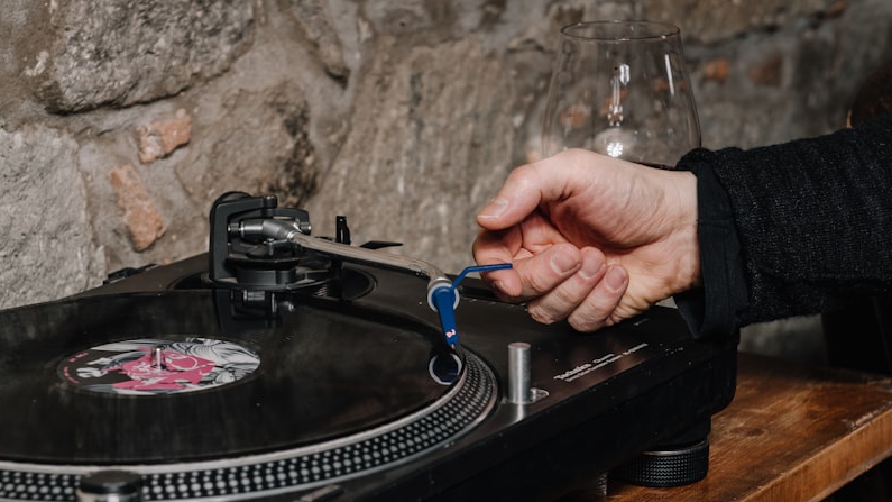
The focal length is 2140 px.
**How far from the camera would you say the knit sleeve cuff is?**
121 centimetres.

**For this image, is the turntable platter less than 44 centimetres away from the camera?**
No.

**What distance is the wine glass at [622, 93] from the camera at?**
125 centimetres.

**Find the depth of the point at [688, 195].**
122 centimetres.

